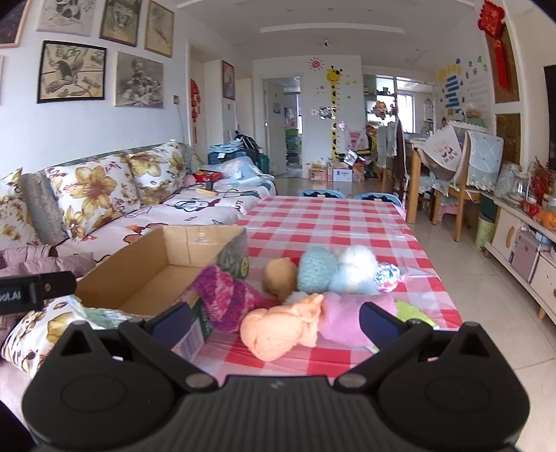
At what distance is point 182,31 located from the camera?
1640 millimetres

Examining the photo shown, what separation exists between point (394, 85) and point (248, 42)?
2.704 m

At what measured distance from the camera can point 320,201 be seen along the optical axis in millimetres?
1001

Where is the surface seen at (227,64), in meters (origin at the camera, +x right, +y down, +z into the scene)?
(-0.609, -2.233, 2.621)

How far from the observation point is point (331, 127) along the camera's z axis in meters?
3.708

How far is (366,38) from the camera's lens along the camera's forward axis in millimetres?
2454

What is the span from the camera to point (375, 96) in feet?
12.727

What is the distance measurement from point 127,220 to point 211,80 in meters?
2.313

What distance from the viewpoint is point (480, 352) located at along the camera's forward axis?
6.1 cm

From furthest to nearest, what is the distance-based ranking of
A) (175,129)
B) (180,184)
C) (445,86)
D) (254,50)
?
1. (254,50)
2. (445,86)
3. (175,129)
4. (180,184)

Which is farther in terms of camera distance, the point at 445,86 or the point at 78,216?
the point at 445,86

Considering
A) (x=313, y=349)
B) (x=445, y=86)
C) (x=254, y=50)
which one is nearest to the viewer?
(x=313, y=349)

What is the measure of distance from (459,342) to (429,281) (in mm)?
433

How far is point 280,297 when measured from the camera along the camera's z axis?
1.300 feet

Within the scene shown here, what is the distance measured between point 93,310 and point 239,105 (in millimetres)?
3842

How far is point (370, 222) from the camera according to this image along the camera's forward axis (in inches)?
30.16

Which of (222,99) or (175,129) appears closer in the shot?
(175,129)

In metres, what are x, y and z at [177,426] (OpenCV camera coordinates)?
(-0.020, 0.036, 0.040)

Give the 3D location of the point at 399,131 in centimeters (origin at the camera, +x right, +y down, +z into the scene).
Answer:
(96.5, -88.6, 174.6)

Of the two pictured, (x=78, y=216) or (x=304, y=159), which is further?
(x=304, y=159)

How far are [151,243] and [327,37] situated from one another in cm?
352.7

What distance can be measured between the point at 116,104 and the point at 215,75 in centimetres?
172.7

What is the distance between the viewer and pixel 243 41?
102.18 inches
